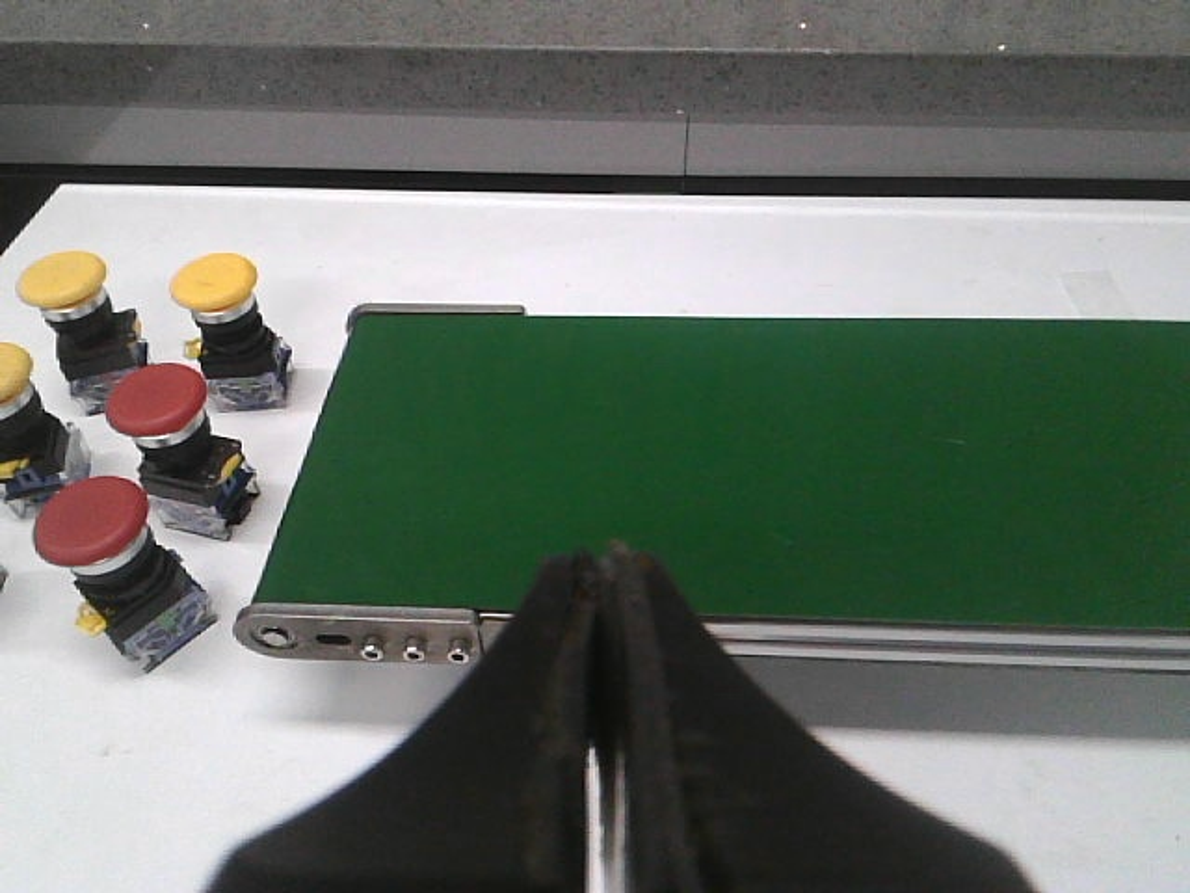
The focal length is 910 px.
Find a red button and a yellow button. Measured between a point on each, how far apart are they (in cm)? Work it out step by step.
Red button: at (93, 519), depth ≈ 32.1 cm
Yellow button: at (212, 283), depth ≈ 41.2 cm
Gap in the image plane ≈ 9.5 cm
Depth gap = 41.2 - 32.1 = 9.1 cm
Distance = √(gap in the image plane² + depth gap²) = √(9.5² + 9.1²) = 13.2 cm
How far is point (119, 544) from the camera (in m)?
0.316
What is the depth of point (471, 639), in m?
0.300
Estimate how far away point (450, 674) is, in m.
0.359
